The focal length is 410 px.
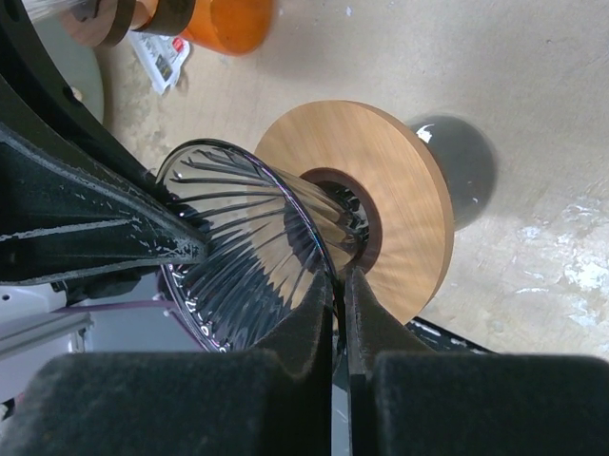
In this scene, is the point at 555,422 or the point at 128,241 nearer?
the point at 555,422

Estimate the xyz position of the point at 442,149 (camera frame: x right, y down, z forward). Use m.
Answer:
(0.104, -0.059, 0.302)

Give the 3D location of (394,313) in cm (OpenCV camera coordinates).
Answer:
(4.3, 4.0, 19.2)

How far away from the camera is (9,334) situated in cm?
70.7

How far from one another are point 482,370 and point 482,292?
30.6 cm

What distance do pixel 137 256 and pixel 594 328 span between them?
0.287m

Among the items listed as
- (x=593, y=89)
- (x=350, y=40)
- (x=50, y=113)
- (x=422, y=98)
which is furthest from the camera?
(x=350, y=40)

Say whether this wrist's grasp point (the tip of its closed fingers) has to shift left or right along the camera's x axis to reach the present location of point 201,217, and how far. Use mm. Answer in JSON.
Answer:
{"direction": "left", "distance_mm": 59}

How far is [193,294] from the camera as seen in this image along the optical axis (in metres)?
0.199

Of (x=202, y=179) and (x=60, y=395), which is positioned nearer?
(x=60, y=395)

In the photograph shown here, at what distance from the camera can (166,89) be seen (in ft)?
1.623

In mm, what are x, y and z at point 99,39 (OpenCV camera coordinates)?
(-138, -128, 295)

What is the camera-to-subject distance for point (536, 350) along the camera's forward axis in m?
0.293

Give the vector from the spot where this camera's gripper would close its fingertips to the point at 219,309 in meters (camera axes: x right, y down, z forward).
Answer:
(-0.053, 0.021, 0.050)

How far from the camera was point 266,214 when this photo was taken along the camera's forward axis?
195mm

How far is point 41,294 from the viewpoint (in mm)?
417

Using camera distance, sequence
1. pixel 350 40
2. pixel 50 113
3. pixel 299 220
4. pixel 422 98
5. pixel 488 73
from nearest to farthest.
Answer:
pixel 50 113 < pixel 299 220 < pixel 488 73 < pixel 422 98 < pixel 350 40

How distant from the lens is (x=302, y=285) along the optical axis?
201 mm

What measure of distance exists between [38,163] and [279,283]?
0.107 meters

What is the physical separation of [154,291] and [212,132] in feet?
0.888

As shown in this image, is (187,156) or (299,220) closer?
(187,156)

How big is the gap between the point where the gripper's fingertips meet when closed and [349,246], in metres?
0.043

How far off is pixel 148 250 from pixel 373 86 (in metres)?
0.222

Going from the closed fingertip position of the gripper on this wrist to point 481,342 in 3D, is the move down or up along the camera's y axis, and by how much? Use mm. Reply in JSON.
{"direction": "down", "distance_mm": 75}

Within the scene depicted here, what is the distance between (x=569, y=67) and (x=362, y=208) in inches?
6.66

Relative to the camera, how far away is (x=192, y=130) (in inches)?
19.00

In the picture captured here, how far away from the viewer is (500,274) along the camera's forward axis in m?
0.297
